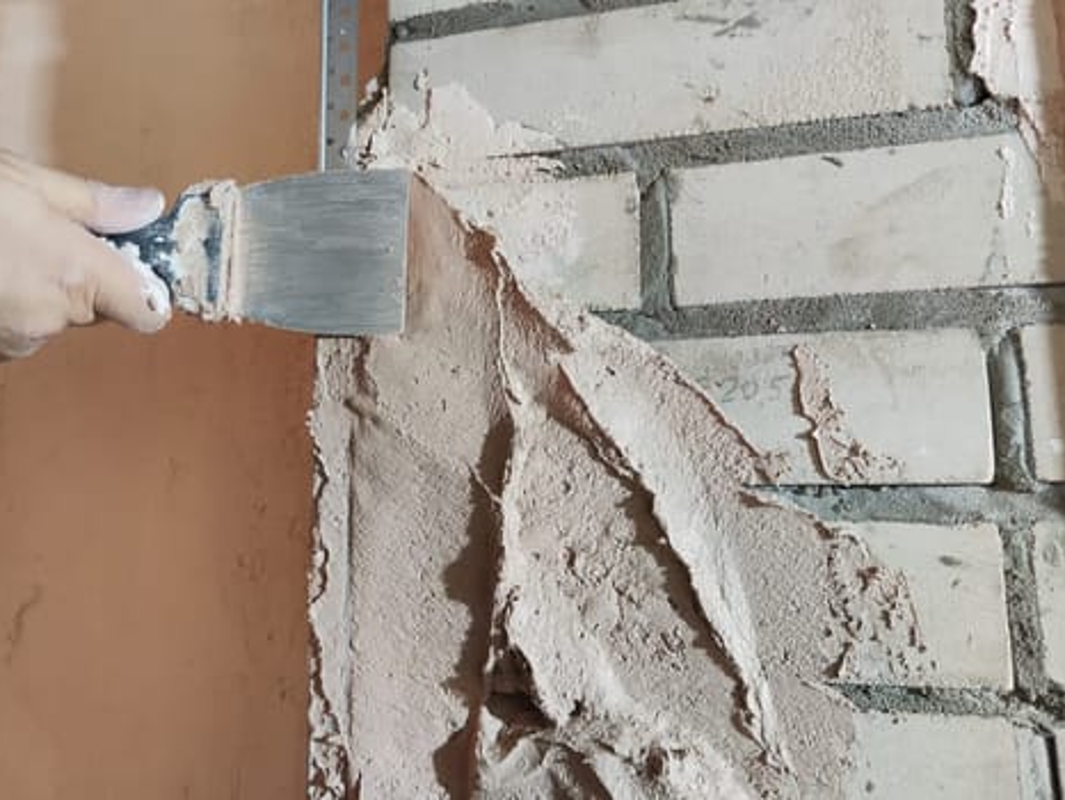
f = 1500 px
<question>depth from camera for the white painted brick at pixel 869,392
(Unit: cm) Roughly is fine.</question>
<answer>Approximately 66cm.</answer>
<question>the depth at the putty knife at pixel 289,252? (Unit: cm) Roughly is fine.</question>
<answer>Roughly 71cm from the viewpoint.</answer>
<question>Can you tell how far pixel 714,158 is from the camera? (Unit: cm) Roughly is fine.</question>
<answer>Approximately 70cm.</answer>
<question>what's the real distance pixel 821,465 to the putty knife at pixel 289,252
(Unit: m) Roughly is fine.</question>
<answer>About 0.26m, straight-line.</answer>
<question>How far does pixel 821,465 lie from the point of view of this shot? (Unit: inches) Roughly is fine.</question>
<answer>It's roughly 26in from the lens.</answer>
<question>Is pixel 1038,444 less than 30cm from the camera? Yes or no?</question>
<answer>No</answer>
